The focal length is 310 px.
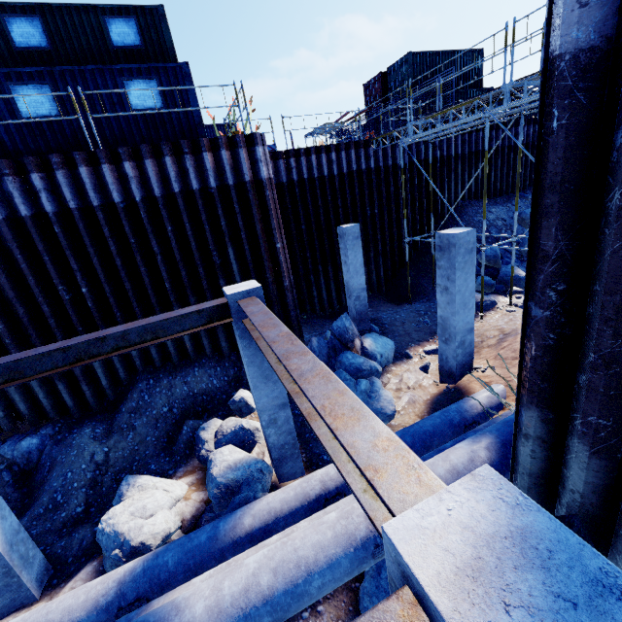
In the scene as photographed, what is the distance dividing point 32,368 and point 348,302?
9901 millimetres

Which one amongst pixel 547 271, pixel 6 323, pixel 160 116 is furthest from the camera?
pixel 160 116

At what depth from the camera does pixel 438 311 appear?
7.93 meters

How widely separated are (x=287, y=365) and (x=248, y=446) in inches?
208

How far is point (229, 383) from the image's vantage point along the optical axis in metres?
9.95

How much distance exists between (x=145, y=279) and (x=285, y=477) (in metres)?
6.48

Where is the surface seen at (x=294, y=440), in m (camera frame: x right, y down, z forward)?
(-0.34, 2.74, 6.56)

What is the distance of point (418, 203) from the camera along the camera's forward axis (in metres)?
16.6

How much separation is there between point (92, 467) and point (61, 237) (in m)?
5.75

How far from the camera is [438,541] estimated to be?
1216 millimetres

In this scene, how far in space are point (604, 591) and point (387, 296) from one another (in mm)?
16341

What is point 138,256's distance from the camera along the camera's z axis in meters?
8.62

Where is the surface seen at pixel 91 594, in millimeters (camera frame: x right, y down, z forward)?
(-3144, 4064, 4461)

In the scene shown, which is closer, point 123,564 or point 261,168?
point 123,564

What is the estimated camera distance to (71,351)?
4.78 m

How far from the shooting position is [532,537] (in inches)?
46.3

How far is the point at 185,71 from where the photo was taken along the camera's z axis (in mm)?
9914

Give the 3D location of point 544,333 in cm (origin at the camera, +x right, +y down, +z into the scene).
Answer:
(222, 22, 295)

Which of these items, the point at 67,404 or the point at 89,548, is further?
the point at 67,404

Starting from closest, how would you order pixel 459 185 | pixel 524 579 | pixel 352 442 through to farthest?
pixel 524 579 → pixel 352 442 → pixel 459 185

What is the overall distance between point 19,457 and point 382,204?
16.3 m

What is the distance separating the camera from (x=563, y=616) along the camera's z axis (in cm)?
96
